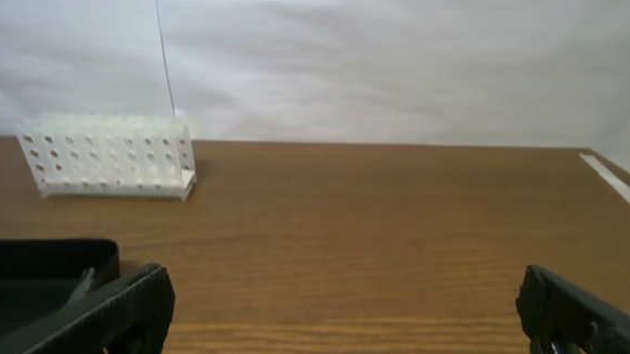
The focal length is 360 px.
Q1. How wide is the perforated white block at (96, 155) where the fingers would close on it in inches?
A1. 3.9

